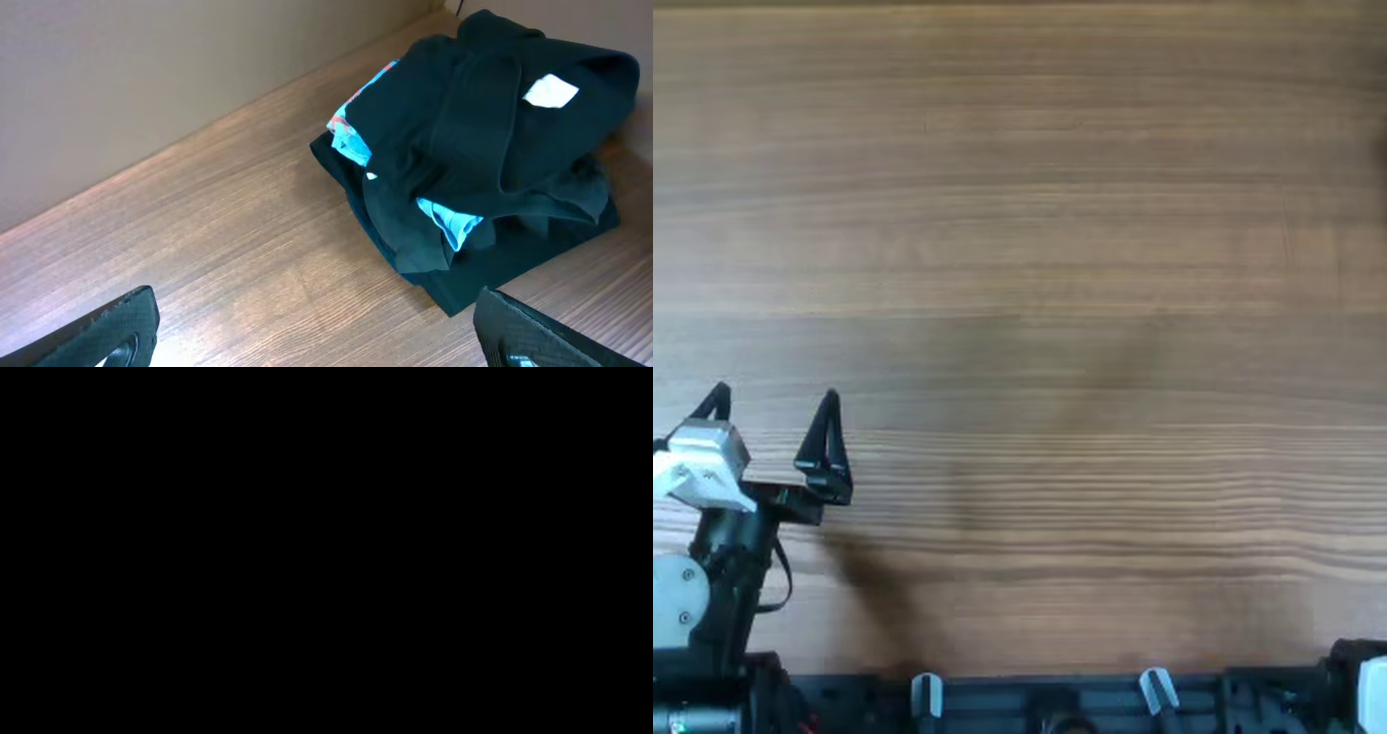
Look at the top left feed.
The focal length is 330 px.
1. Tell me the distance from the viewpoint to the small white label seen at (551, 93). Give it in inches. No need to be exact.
about 10 inches
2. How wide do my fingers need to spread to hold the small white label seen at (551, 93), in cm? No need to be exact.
about 3 centimetres
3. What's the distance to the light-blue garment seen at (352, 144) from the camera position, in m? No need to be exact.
about 0.41 metres
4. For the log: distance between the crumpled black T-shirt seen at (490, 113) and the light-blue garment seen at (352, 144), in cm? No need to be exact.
about 17 centimetres
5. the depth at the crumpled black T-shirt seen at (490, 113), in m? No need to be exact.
about 0.27 metres
